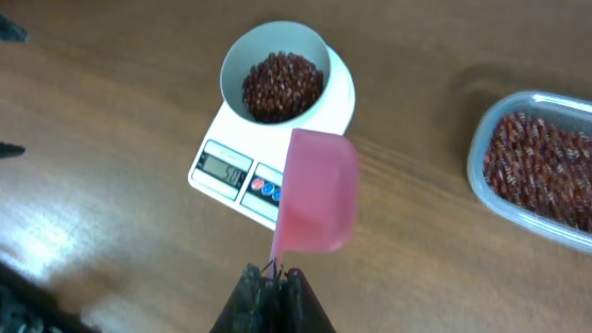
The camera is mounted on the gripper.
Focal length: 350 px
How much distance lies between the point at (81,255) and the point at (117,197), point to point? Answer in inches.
~3.5 inches
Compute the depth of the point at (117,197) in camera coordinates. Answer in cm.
~45.8 centimeters
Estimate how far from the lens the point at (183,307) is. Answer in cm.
~40.8 centimeters
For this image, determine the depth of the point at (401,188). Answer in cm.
~39.3 centimeters
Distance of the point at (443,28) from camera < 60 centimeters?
yes
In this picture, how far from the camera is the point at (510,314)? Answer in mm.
~348 millimeters
